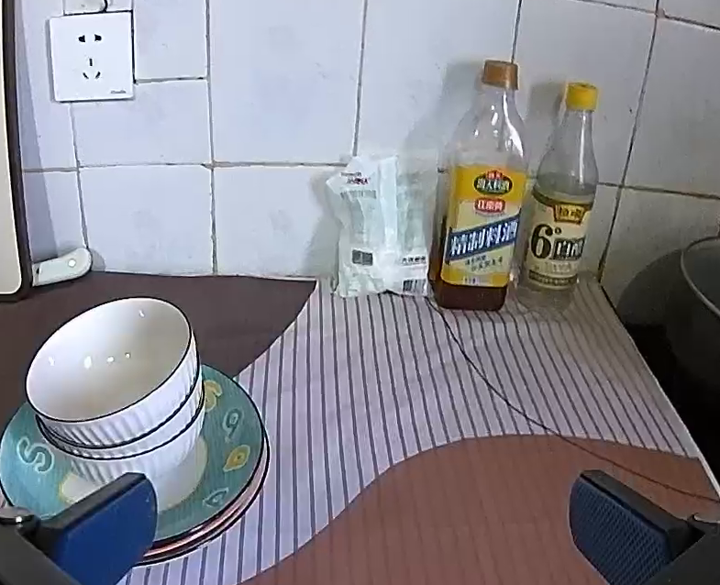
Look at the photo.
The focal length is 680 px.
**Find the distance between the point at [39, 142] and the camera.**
Close to 65.4 centimetres.

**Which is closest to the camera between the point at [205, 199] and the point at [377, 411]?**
The point at [377, 411] is closer.

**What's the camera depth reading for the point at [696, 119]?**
I'd estimate 66.8 centimetres.

